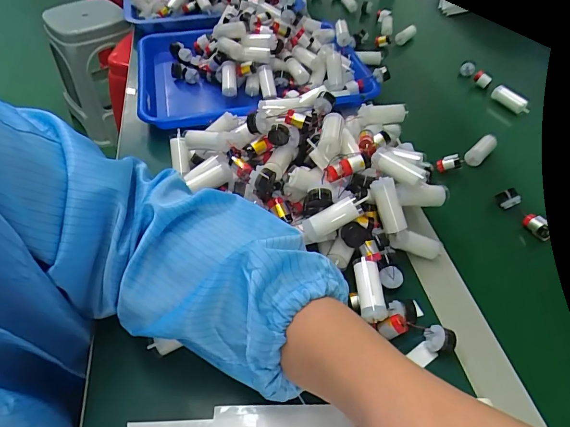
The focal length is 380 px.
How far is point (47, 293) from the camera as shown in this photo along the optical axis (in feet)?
0.771

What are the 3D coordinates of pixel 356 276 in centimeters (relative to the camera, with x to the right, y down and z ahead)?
(6.2, 5.4, 33.1)

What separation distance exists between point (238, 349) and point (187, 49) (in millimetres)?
517

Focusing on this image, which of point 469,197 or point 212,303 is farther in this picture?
point 469,197

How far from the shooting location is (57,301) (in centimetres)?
24.7

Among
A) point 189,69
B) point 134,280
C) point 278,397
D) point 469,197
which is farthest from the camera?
point 189,69

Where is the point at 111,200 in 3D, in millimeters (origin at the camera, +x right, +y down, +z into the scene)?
(-112, -8, 248)

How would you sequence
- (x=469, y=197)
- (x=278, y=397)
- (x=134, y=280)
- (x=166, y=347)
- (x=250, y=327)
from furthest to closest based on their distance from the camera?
(x=469, y=197) → (x=166, y=347) → (x=134, y=280) → (x=278, y=397) → (x=250, y=327)

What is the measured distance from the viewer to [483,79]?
0.621m

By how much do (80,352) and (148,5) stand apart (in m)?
0.677

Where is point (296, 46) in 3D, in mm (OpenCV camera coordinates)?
(17, -249, 573)

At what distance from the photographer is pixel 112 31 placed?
1.512 m

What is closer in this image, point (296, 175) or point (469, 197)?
point (296, 175)

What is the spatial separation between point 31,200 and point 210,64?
408 mm

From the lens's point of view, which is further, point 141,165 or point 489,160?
point 489,160

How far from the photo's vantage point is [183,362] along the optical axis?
0.305 m

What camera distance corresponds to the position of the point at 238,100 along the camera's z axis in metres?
0.561

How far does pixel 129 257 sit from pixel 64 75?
184.7 centimetres

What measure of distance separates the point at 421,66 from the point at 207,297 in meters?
0.827

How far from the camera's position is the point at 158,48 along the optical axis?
2.136 feet

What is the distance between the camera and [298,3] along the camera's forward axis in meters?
0.757

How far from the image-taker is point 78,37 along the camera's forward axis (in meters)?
1.540

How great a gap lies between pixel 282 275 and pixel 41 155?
16.2 cm
